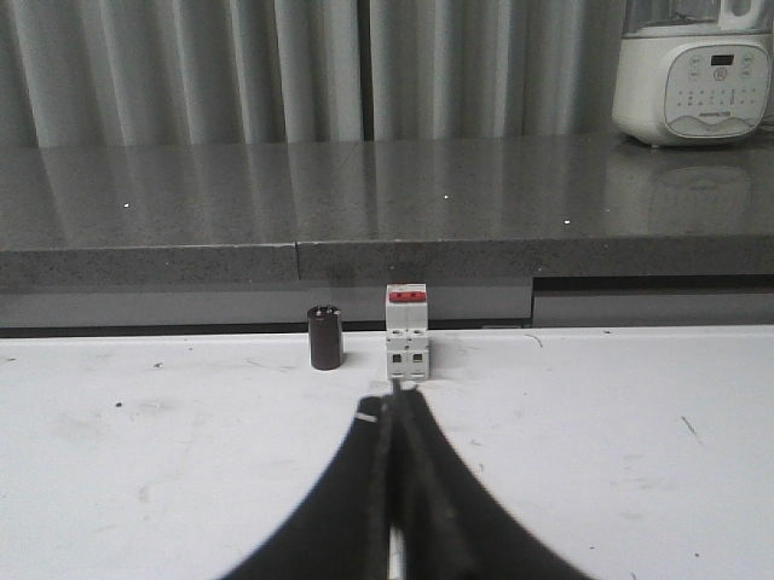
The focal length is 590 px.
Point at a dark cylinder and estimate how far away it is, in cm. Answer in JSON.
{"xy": [324, 337], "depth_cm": 52.3}
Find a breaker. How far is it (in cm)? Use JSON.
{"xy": [408, 329], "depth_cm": 50.7}
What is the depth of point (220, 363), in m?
0.55
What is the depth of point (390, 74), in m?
1.14
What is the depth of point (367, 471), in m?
0.08
